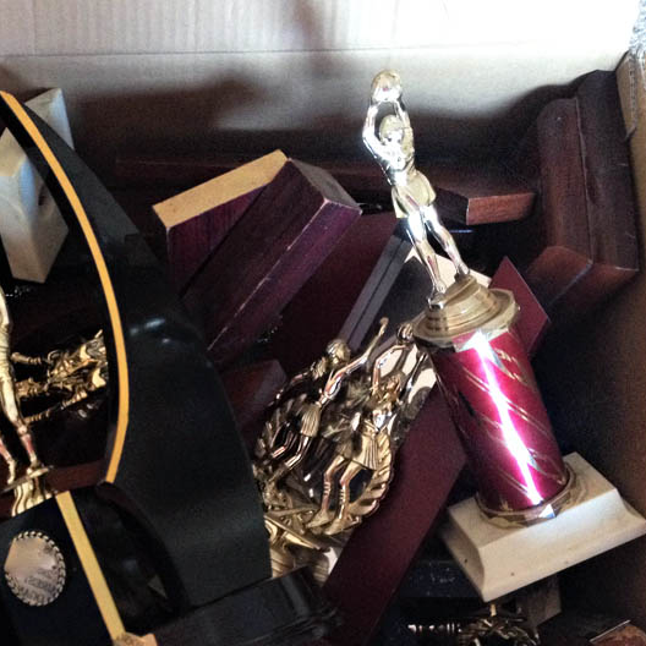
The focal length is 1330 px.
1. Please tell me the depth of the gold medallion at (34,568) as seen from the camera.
648 mm.
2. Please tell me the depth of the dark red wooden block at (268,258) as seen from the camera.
717 mm.
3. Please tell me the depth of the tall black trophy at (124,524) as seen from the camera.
655 mm.
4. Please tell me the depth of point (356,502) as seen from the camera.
698 mm.
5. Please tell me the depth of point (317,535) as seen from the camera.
709 mm.
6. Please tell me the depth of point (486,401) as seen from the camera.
658 mm.
